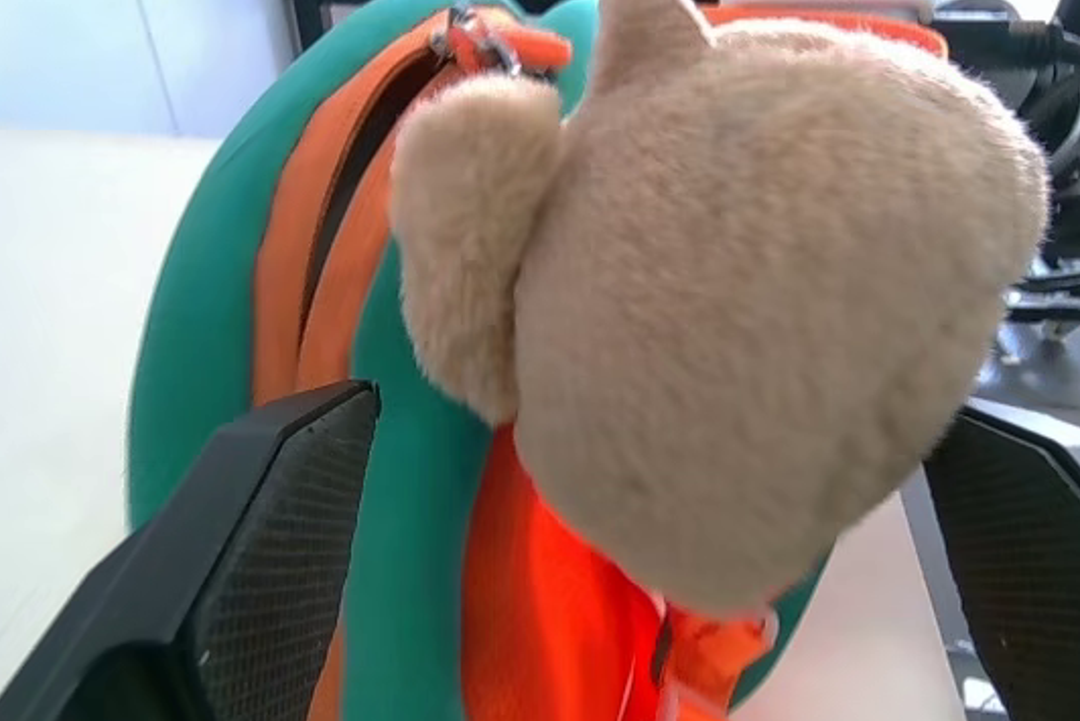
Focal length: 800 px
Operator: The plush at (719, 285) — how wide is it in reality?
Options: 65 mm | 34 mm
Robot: 65 mm
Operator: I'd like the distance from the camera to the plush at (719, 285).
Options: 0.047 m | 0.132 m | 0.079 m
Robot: 0.079 m
